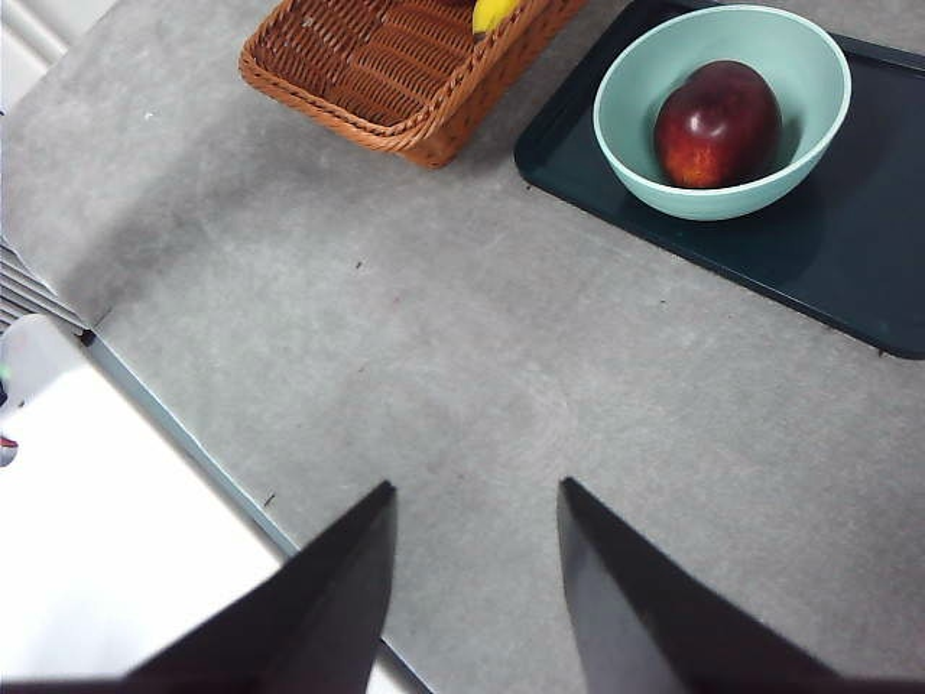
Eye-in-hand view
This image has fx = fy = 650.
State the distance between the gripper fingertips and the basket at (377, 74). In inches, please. approximately 17.4 inches
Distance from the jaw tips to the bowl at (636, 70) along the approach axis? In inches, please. approximately 11.6 inches
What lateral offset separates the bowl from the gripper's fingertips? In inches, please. right by 3.6 inches
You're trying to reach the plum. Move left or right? right
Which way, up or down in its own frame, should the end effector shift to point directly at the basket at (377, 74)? up
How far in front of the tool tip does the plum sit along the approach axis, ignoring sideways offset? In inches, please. approximately 9.2 inches
